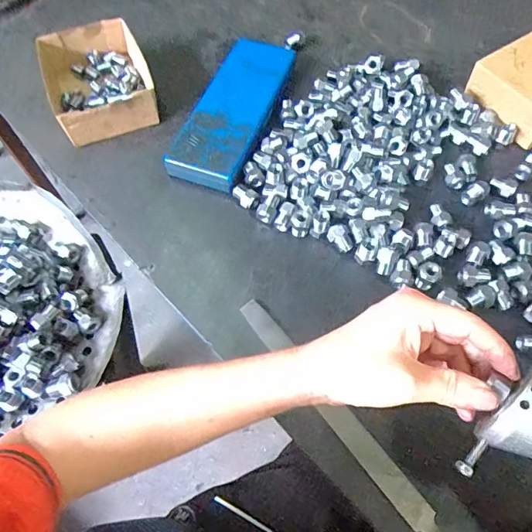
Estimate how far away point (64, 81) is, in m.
0.569
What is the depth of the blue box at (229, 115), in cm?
58.5
